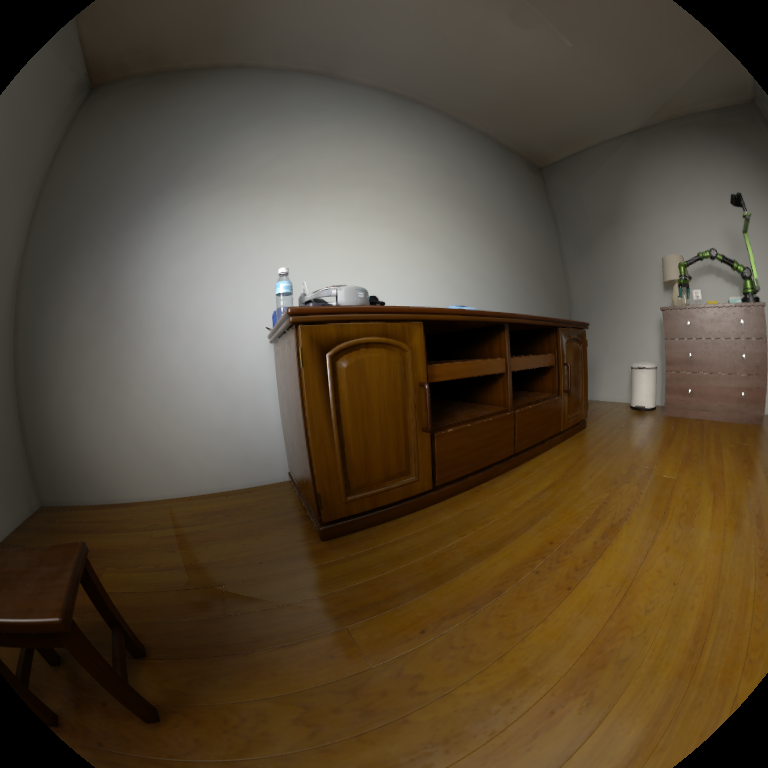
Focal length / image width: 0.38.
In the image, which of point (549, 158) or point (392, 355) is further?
point (549, 158)

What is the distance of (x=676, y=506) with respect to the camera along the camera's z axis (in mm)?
542

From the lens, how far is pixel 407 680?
305mm

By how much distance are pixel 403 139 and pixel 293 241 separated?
1.165 meters

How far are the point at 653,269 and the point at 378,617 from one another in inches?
117.14

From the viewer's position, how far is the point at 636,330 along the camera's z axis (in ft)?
6.076

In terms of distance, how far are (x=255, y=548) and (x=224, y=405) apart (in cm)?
64.6

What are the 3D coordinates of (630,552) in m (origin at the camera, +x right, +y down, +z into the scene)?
(0.643, 0.440, 0.467)

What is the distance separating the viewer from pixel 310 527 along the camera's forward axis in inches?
33.80

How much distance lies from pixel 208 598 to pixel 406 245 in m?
1.765

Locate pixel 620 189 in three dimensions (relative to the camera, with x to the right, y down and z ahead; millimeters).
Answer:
(2202, -1811, 1607)

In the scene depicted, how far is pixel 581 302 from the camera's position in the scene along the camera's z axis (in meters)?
2.325

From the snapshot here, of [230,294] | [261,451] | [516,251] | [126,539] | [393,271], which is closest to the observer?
[126,539]

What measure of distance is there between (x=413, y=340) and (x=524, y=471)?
779 mm

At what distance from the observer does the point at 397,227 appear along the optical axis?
4.871ft

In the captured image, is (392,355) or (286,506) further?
(286,506)

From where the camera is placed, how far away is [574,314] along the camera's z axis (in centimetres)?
242.2

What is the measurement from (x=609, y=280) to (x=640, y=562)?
2.578 meters

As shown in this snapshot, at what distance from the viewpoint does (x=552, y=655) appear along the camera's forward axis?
0.287m

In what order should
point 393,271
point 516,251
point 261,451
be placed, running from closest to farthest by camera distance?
point 261,451 < point 393,271 < point 516,251

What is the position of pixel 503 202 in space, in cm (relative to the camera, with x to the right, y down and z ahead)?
(99.6, -151.2, 194.2)

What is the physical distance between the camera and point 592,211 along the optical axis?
76.91 inches

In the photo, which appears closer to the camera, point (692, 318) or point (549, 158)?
point (692, 318)
